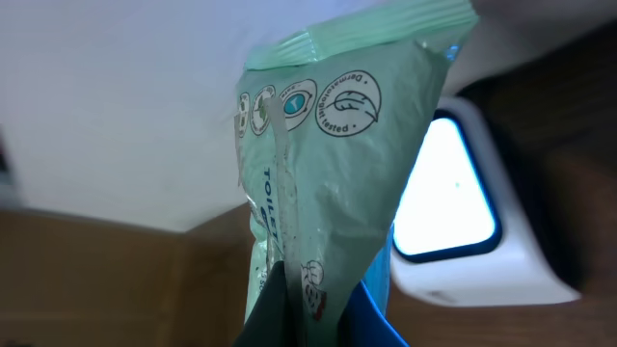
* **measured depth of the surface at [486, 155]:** 16.5 cm
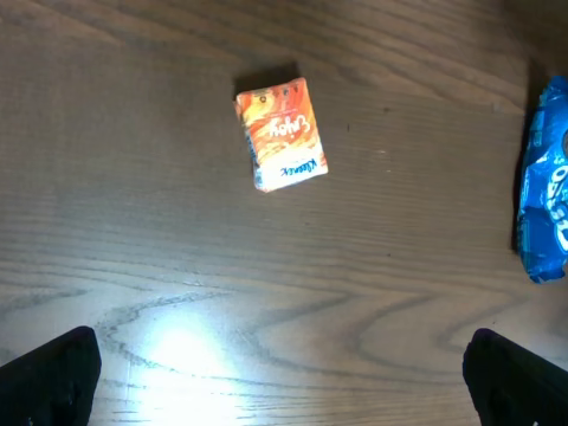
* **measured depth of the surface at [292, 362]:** 33.4 cm
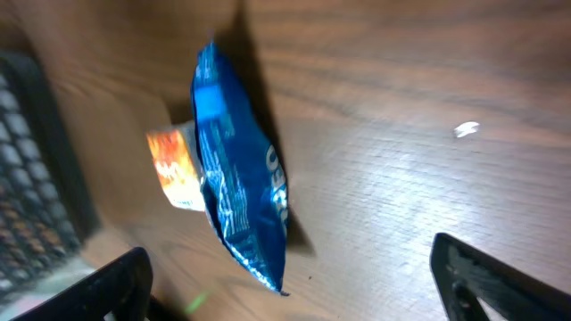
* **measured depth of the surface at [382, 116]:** 16.0 cm
